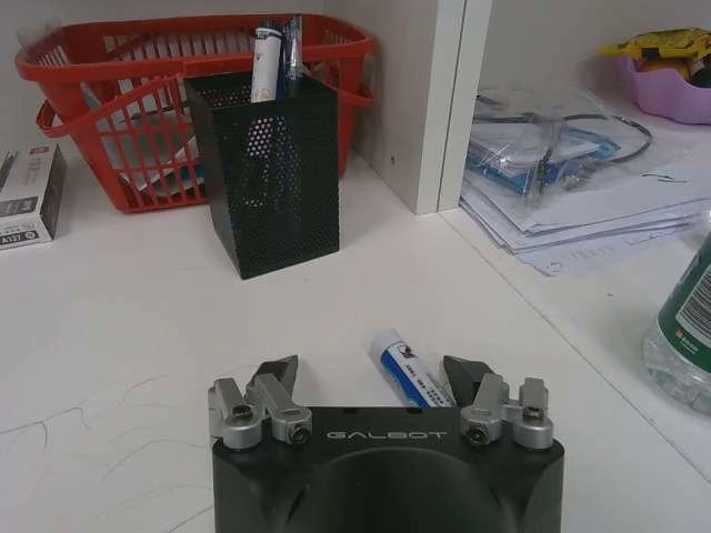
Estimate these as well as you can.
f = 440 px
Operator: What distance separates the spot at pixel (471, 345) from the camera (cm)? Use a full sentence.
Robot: The camera sees the spot at pixel (471, 345) at a depth of 23.7 centimetres.
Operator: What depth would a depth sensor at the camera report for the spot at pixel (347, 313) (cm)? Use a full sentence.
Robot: The distance from the camera to the spot at pixel (347, 313) is 25.7 centimetres.
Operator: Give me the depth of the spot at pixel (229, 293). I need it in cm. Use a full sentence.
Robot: The spot at pixel (229, 293) appears at a camera distance of 27.1 centimetres.
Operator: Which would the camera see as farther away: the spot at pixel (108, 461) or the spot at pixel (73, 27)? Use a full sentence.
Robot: Out of the spot at pixel (108, 461) and the spot at pixel (73, 27), the one further from the camera is the spot at pixel (73, 27).
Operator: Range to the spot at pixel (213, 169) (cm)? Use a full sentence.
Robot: The photo places the spot at pixel (213, 169) at a depth of 25.6 centimetres.
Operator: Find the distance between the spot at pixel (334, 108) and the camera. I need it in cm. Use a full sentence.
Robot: The camera is separated from the spot at pixel (334, 108) by 24.7 centimetres.
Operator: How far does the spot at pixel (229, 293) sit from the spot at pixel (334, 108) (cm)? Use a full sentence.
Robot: As the crow flies, the spot at pixel (334, 108) to the spot at pixel (229, 293) is 12.8 centimetres.
